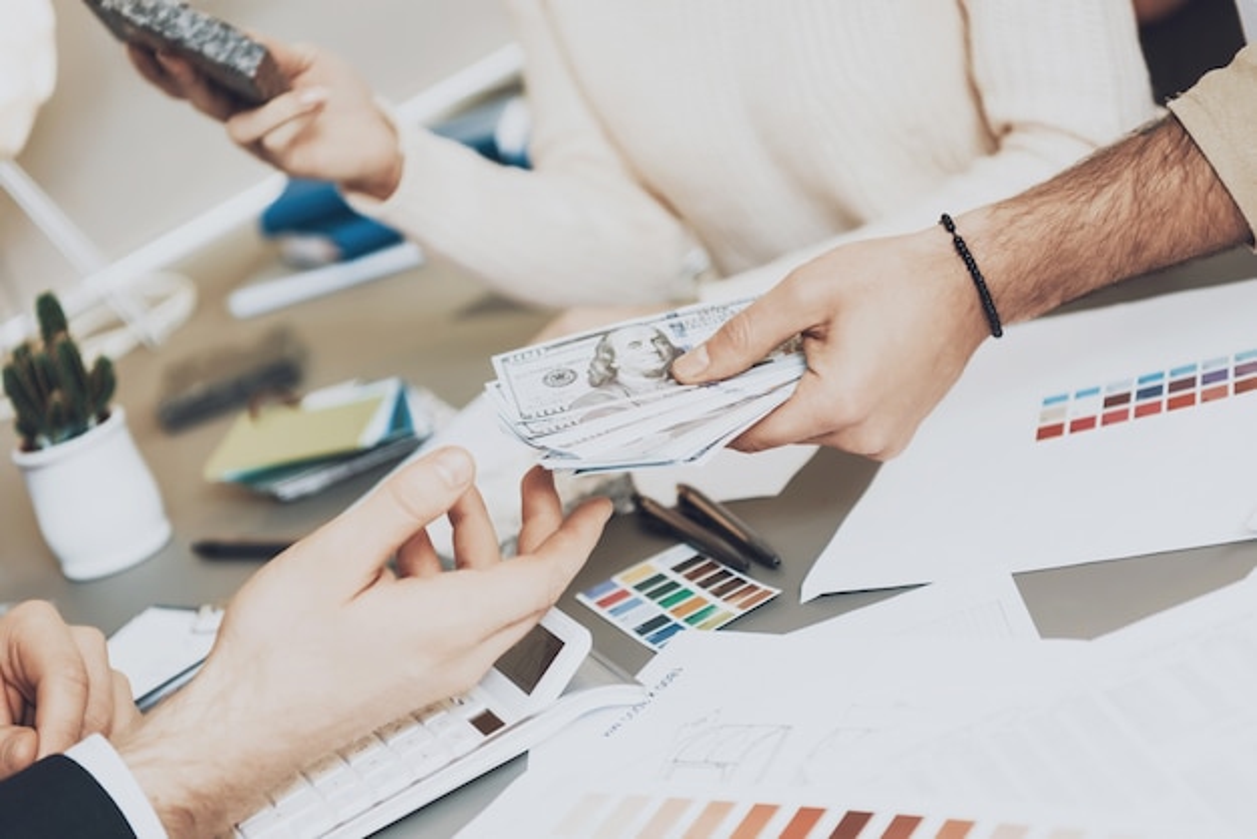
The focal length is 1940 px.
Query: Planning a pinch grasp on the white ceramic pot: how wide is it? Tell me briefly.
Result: Looks like 0.086 meters.
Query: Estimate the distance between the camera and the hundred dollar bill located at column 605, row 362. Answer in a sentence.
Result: The camera is 0.989 meters from the hundred dollar bill located at column 605, row 362.
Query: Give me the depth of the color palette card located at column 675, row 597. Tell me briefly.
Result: Around 0.972 meters.
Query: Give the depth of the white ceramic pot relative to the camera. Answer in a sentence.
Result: Its depth is about 1.202 meters.
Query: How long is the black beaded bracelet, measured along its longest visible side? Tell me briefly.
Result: Maybe 0.069 meters.
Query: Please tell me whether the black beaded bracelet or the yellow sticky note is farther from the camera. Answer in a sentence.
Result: The yellow sticky note is further.
